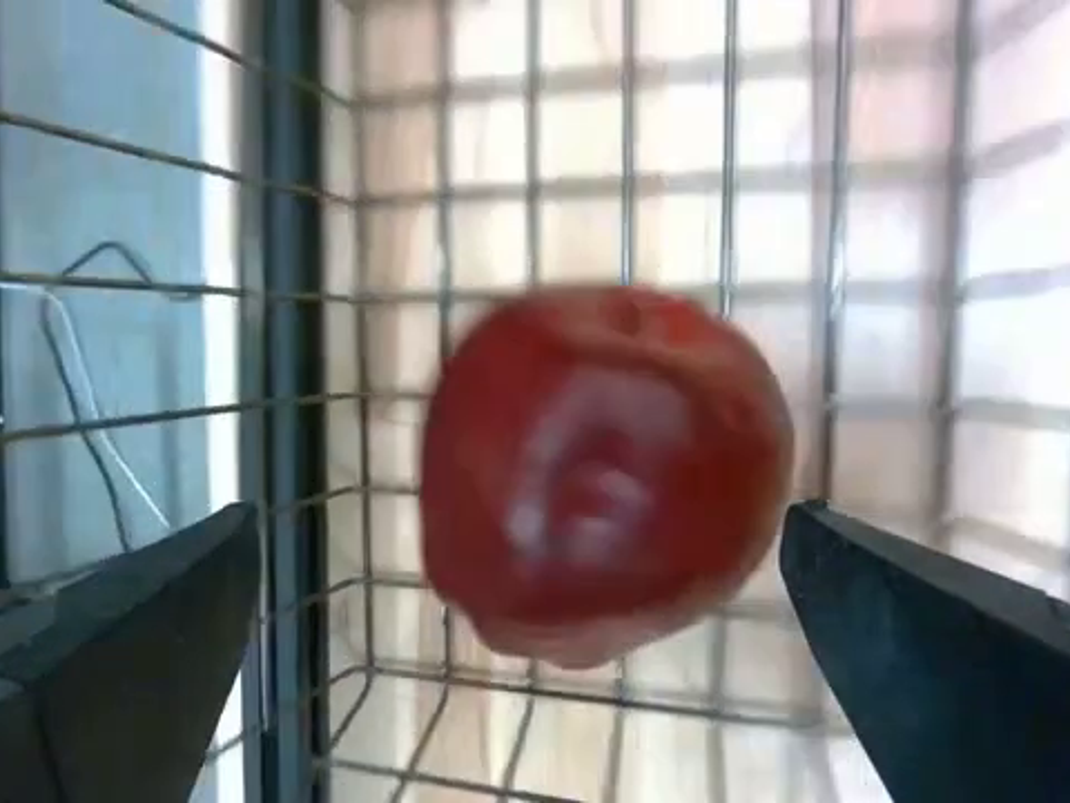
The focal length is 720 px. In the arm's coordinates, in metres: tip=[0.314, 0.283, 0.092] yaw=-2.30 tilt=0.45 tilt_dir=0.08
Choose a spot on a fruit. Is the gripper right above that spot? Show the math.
Fruit: pixel (600, 473)
Going straight down, the gripper lands at: (560, 507)
Error right in the picture ≈ 0.007 m
Error up in the picture ≈ 0.006 m
Picture right, in the arm's axes = (cos(yaw), sin(yaw)) = (cos(-2.30), sin(-2.30)) = (-0.666, -0.746)
Picture up, in the arm's axes = (-sin(yaw), cos(yaw)) = (0.746, -0.666)
Move = error right * picture right + error up * picture up = 0.007 * (-0.666, -0.746) + 0.006 * (0.746, -0.666) = (0.000, -0.009) m
Target = tip + move = (0.314, 0.283) + (0.000, -0.009) = (0.314, 0.274) m
Length of the move = sqrt(0.000^2 + (-0.009)^2) = 0.009 m
Lined up (within 0.02 m)? 0.009 < 0.02, so yes
